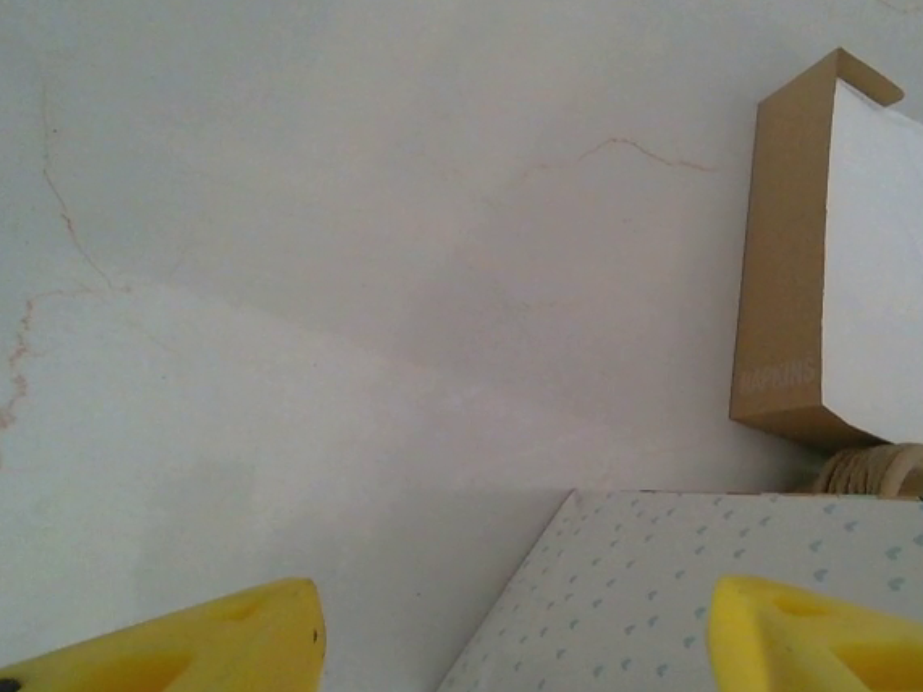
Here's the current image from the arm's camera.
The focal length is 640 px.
So is the brown box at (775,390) left of the fingers, or right of them? Answer: Right.
Given the gripper's current pointing direction, how far ahead of the fingertips is the brown box? Answer: 8.3 inches.
